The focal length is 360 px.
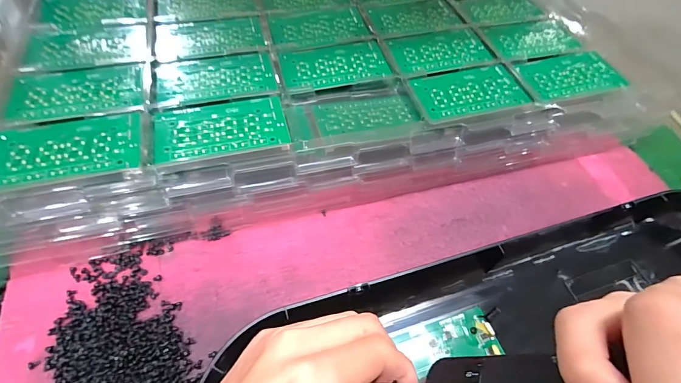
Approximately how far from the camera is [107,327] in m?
0.263

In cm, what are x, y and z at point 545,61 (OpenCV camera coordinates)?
(21.9, -14.0, 38.5)

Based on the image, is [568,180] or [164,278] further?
[568,180]

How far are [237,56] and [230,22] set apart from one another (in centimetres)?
6.2

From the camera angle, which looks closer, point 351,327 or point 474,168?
point 351,327

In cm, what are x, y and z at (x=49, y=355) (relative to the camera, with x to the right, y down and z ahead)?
(-20.9, 11.8, 25.8)

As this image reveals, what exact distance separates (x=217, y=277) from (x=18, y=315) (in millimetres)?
144

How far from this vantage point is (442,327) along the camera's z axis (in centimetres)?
28.1

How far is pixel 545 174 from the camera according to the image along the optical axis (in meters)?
0.379

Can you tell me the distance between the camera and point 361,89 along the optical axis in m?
0.359

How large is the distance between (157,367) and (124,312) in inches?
2.03

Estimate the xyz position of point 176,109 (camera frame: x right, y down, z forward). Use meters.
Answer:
(-0.142, -0.071, 0.311)

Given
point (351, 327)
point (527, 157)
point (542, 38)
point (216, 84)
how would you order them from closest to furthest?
point (351, 327) → point (216, 84) → point (527, 157) → point (542, 38)

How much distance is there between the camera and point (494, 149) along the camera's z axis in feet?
1.146

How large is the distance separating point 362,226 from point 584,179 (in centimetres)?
24.4

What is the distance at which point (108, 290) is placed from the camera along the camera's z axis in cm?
28.4

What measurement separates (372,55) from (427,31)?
0.086 metres

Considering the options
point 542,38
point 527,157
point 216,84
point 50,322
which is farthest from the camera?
point 542,38

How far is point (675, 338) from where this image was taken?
0.302 ft

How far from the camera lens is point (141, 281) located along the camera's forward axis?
291 mm

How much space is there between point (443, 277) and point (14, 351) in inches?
12.89

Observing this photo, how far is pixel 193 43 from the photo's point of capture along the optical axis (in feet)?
1.204

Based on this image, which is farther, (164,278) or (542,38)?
(542,38)
